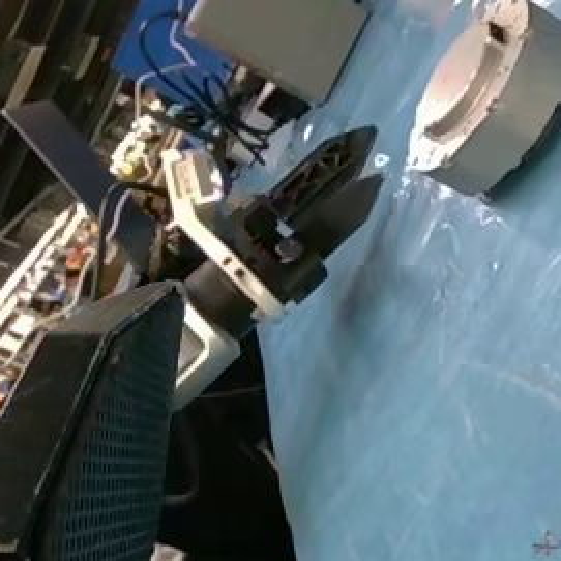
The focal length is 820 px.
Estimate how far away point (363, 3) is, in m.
0.947
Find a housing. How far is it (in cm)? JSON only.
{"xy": [499, 90], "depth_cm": 32.8}
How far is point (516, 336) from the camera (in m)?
0.296
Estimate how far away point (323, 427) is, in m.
0.428
